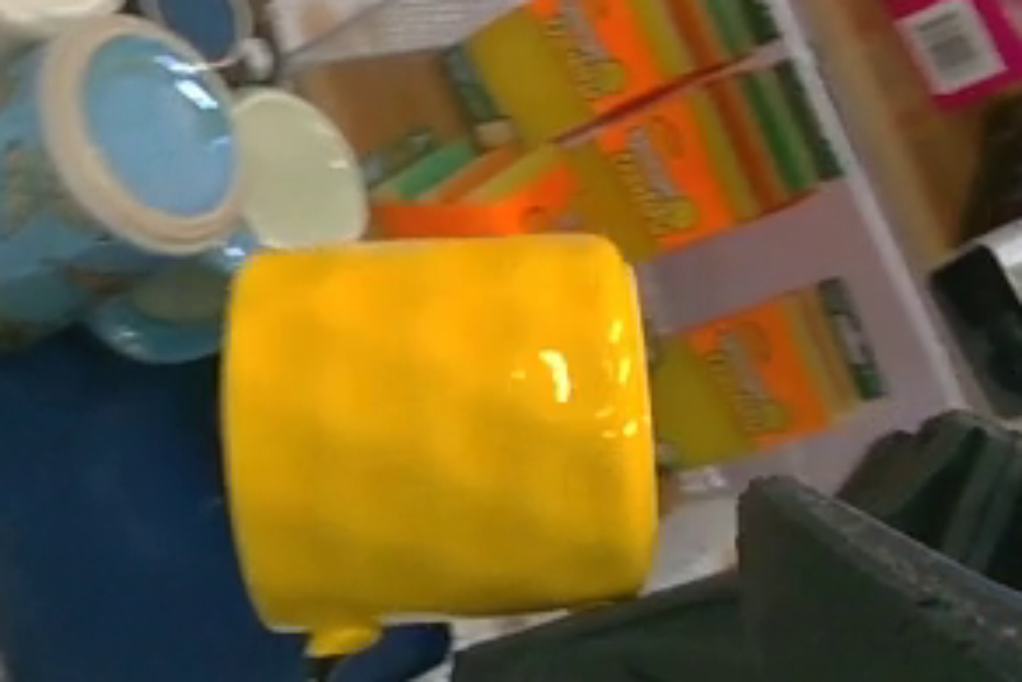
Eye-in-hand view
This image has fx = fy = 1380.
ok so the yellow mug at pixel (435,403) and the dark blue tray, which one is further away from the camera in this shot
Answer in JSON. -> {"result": "dark blue tray"}
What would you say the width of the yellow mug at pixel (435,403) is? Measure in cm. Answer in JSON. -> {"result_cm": 8.6}
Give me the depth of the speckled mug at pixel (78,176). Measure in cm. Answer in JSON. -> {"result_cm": 41.7}
